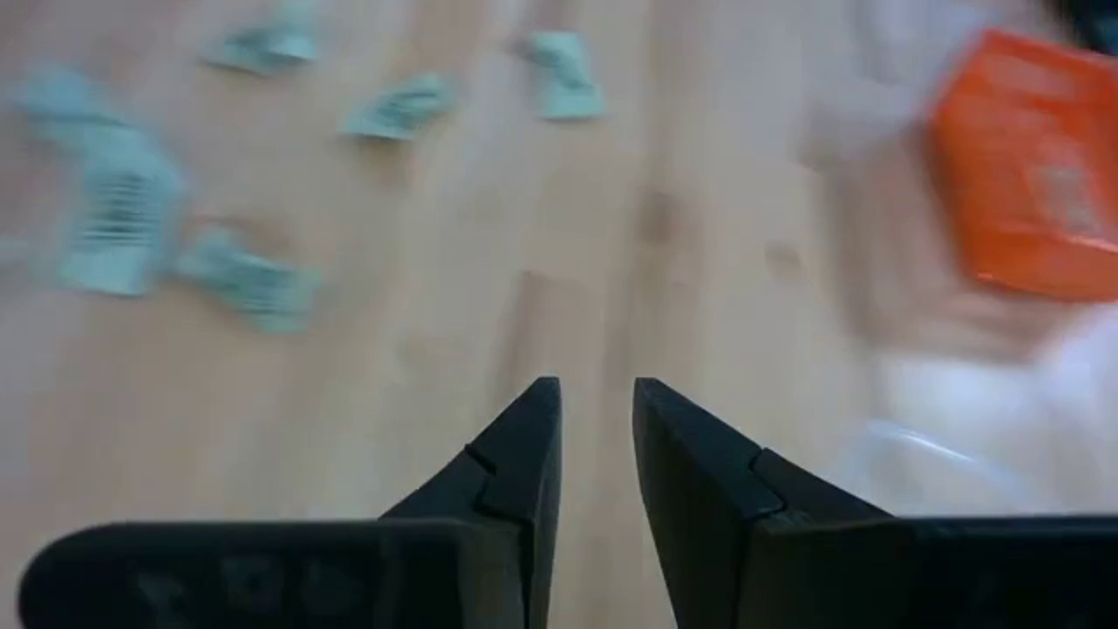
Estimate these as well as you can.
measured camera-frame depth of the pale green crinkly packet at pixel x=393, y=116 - 25.0cm
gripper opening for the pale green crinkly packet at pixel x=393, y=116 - 2.3cm
